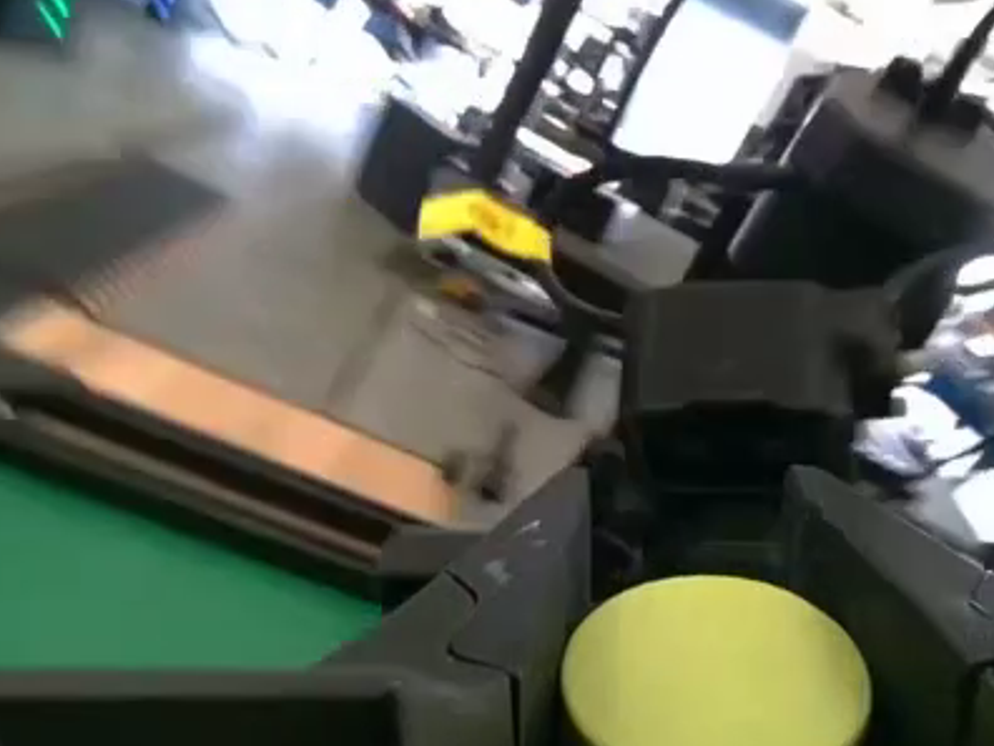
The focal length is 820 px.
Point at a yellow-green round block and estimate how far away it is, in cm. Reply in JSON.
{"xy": [716, 697], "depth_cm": 7.3}
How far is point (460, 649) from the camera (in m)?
0.06
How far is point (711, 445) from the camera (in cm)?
18.5
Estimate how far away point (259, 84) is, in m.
4.71
